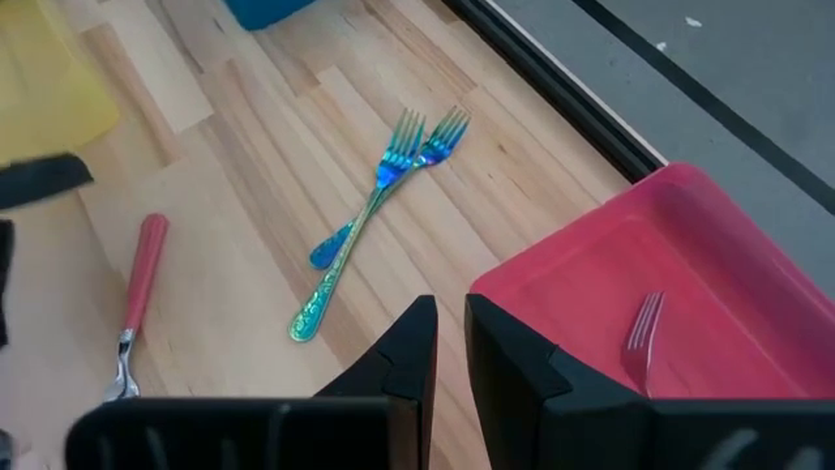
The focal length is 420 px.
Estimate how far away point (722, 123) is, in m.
1.361
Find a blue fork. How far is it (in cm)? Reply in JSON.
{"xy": [405, 145], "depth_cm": 36.9}
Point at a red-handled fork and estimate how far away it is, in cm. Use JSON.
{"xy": [636, 353], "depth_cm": 29.9}
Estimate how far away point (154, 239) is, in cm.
34.2
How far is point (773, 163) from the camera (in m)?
1.304
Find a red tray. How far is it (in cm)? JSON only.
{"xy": [671, 240], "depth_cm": 32.6}
